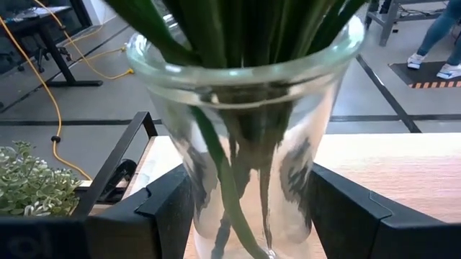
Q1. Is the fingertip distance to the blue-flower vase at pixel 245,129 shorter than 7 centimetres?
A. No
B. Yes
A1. B.

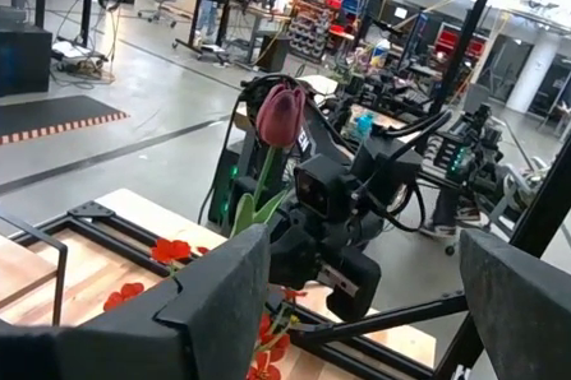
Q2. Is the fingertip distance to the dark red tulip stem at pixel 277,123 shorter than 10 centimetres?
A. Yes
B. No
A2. B.

